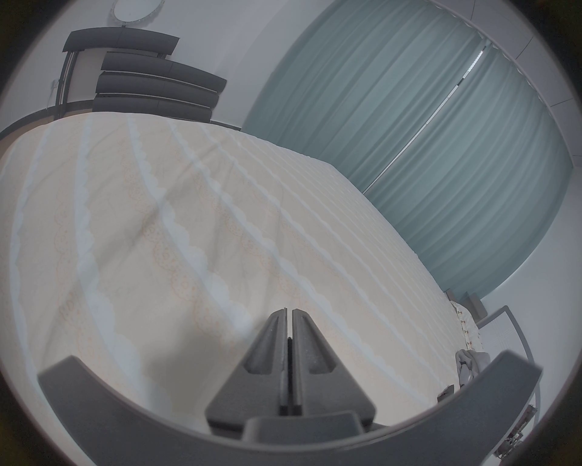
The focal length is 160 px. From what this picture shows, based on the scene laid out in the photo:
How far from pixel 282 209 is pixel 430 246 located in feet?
4.907

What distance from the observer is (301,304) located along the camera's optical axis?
0.470 feet

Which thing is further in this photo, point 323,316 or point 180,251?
point 323,316

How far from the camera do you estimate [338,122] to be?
1190 millimetres

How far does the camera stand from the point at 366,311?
192 mm

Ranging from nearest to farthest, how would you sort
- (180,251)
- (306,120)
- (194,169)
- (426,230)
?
(180,251) < (194,169) < (426,230) < (306,120)

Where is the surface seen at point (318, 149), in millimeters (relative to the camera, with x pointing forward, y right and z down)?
(1351, 257, -778)

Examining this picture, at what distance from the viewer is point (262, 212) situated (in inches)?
8.11

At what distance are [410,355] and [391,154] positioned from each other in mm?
1369

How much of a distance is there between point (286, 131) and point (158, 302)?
1.767 metres

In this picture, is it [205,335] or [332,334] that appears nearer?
[205,335]

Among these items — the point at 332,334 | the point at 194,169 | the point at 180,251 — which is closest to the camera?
the point at 180,251

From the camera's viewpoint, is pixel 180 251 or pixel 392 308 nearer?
pixel 180 251

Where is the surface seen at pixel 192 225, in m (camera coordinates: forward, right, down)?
(0.131, -0.090, -0.007)

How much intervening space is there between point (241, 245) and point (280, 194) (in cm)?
14.6

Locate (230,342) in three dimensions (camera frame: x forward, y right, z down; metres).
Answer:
(0.089, -0.040, 0.073)

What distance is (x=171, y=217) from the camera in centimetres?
12.1

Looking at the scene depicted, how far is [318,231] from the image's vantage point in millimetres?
259

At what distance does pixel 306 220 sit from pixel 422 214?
1339 mm

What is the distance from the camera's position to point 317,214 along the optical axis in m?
0.304

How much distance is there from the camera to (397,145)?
1.015 m

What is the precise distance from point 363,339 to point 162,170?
0.312 metres

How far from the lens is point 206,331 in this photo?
8.5 cm
